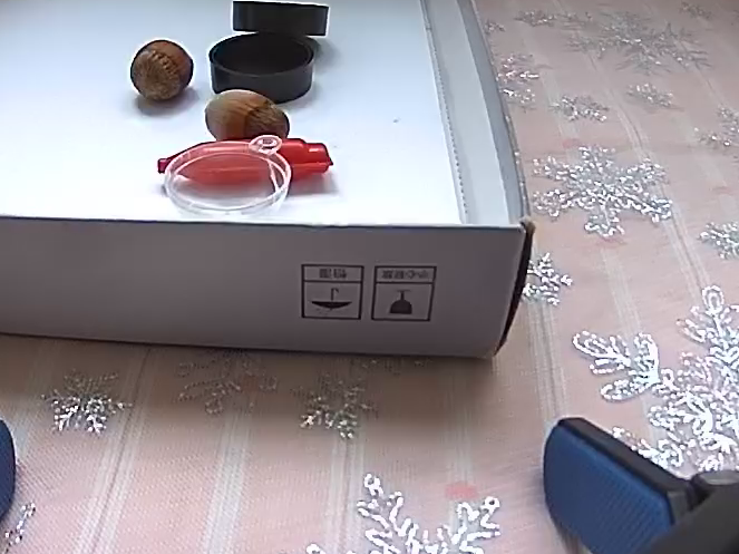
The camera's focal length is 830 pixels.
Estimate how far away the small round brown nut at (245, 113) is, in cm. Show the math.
Real size ≈ 2.3 cm
Edge pixels: (204, 116), (283, 112)
Size in the image = sqrt((283 - 204)^2 + (116 - 112)^2) = 79 px
Depth = focal length * real size / size in the image = 830 * 2.3 / 79 = 24.2 cm
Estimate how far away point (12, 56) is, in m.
0.300
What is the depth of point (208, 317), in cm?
17.0
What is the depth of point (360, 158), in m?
0.236
